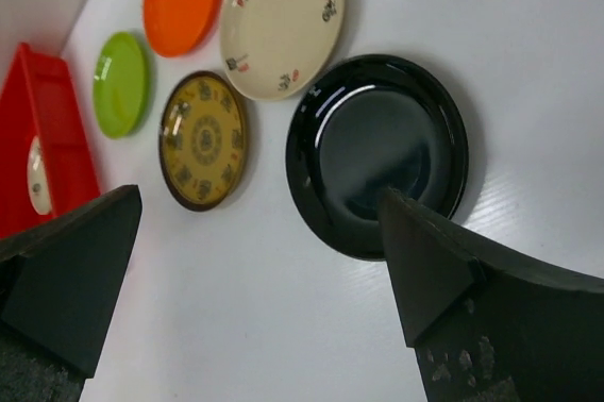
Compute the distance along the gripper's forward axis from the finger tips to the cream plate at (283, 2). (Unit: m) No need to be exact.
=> 0.27 metres
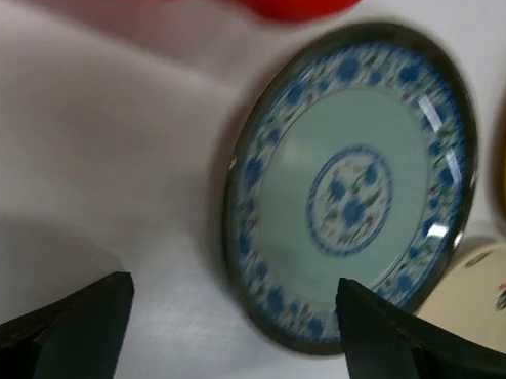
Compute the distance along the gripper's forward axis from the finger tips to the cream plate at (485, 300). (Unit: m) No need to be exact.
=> 0.07 metres
